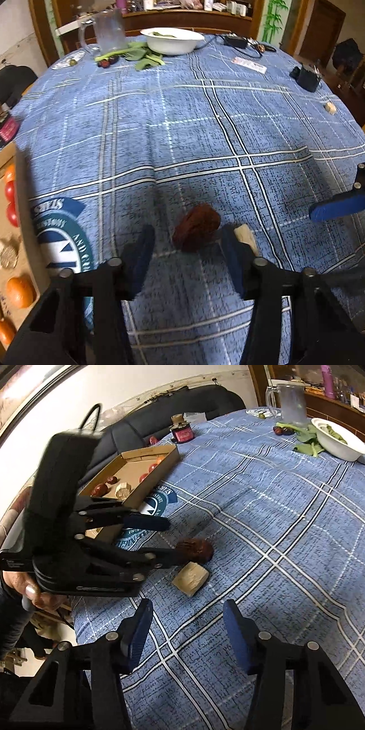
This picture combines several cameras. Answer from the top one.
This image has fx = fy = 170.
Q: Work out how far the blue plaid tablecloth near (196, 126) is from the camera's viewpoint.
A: ~0.212 meters
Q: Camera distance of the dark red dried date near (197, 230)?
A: ~0.129 meters
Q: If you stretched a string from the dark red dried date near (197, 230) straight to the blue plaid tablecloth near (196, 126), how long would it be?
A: ~0.136 meters
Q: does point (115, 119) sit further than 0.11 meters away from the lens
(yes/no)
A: Yes
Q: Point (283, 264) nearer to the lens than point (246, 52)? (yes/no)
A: Yes
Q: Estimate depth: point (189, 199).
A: ~0.163 meters
